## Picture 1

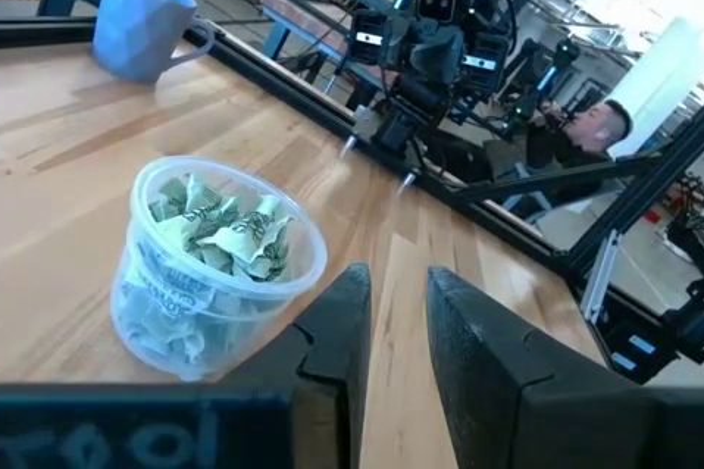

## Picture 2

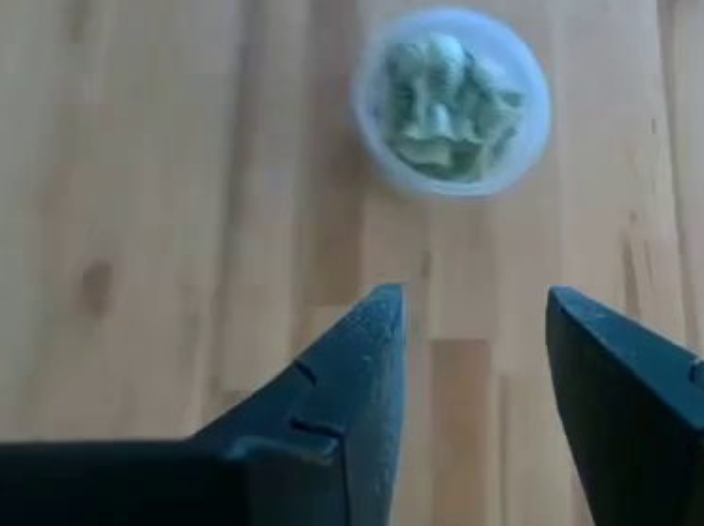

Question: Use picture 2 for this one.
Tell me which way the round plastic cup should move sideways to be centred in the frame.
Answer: left

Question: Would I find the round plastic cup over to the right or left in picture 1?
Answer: left

